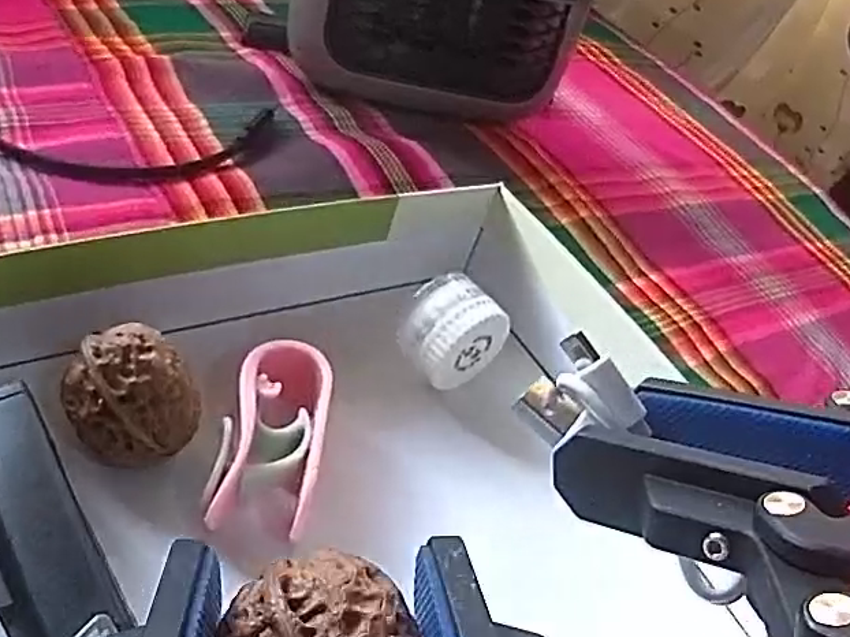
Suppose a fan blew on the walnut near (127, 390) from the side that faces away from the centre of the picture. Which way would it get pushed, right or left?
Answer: right
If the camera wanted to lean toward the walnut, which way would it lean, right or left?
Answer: left
